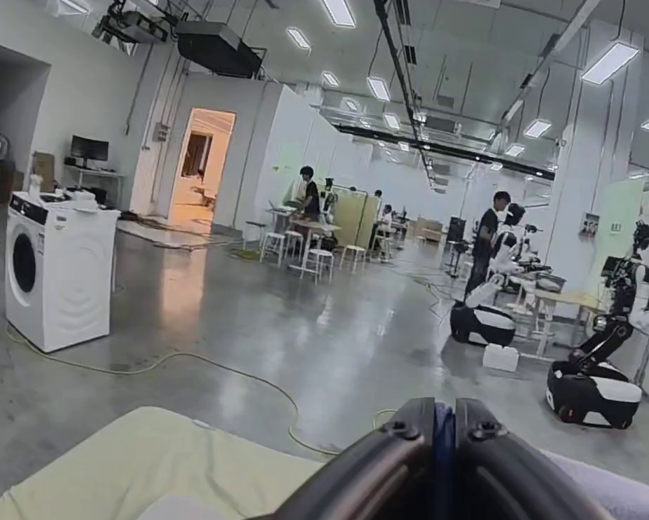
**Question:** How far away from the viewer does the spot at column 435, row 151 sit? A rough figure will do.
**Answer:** Depth: 7.1 metres.

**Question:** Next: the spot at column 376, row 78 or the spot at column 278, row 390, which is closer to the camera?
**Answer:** The spot at column 278, row 390 is nearer.

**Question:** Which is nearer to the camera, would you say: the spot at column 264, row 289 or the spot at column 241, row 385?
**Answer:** The spot at column 241, row 385.

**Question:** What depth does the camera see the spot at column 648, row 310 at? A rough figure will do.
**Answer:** Its depth is about 2.2 metres.

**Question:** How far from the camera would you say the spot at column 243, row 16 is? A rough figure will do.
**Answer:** Estimated at 6.5 metres.

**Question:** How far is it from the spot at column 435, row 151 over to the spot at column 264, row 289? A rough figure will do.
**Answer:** Looks like 4.4 metres.

